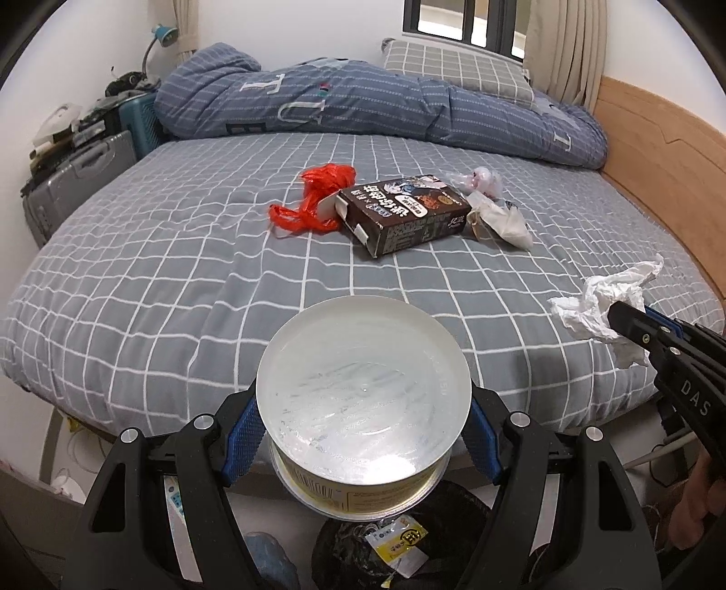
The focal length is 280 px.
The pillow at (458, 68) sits 76.1 cm from the camera.
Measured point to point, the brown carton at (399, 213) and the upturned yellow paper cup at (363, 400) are 24.9 cm apart.
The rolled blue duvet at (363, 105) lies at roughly 69.3 cm from the camera.
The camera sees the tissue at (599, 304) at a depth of 13.6 cm.
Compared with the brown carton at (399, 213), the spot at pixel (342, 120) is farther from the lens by 44.8 cm.
